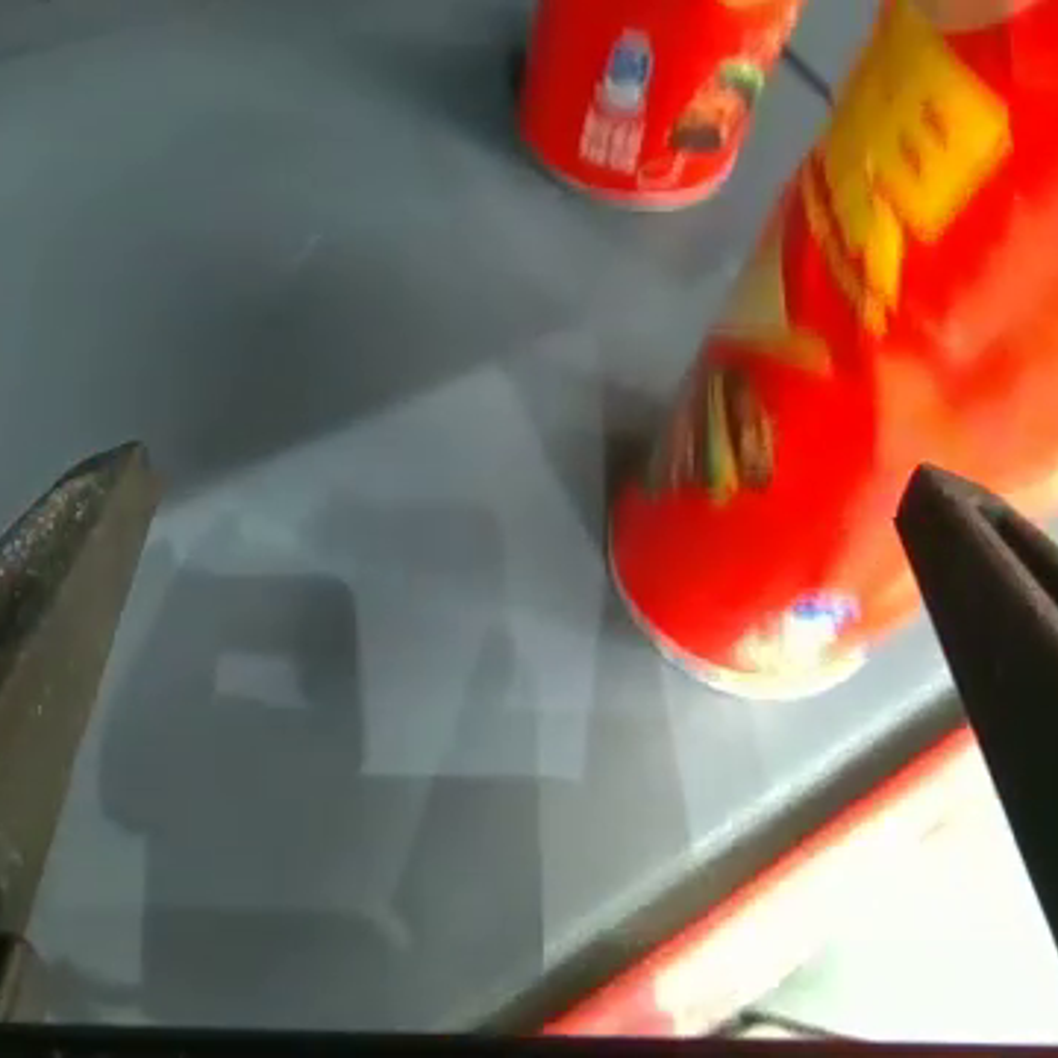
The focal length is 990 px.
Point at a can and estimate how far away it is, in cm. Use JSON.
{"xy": [642, 83], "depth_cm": 25.3}
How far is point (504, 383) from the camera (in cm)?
25.6
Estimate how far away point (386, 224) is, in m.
0.278
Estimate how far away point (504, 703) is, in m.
0.215
